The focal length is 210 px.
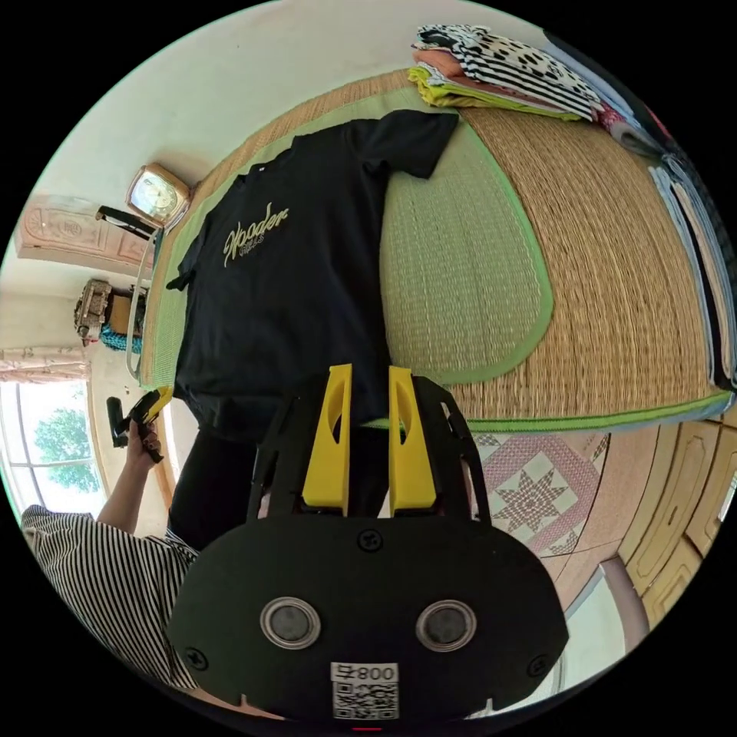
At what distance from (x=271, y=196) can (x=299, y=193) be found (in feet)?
0.303

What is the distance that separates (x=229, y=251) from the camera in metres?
0.363

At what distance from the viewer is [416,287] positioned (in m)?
0.217

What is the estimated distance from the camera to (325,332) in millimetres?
255

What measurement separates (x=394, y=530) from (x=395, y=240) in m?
0.270

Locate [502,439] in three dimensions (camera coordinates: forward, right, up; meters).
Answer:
(0.636, 0.450, -0.225)

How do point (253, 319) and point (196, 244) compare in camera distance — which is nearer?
point (253, 319)

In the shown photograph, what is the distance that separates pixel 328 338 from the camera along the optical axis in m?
0.253

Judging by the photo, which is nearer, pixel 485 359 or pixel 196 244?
pixel 485 359

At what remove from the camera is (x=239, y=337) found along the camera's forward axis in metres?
0.321

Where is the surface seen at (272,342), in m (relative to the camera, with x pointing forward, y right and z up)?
(0.288, -0.141, 0.045)

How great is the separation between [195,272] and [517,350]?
2.384 ft

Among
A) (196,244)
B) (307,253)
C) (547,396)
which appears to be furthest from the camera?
(196,244)

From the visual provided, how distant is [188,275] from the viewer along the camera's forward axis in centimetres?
44.6

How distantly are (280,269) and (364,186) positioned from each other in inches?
6.95

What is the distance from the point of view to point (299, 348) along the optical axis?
26.9 centimetres

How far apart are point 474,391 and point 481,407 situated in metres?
0.017

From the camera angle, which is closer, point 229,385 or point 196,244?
point 229,385

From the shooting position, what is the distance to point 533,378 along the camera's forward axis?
0.562ft

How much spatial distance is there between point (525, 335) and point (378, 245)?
195 millimetres

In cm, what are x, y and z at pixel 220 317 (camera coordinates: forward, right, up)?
(35.4, -29.5, 11.0)

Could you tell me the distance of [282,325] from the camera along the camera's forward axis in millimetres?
283

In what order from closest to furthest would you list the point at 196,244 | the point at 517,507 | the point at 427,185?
1. the point at 427,185
2. the point at 196,244
3. the point at 517,507
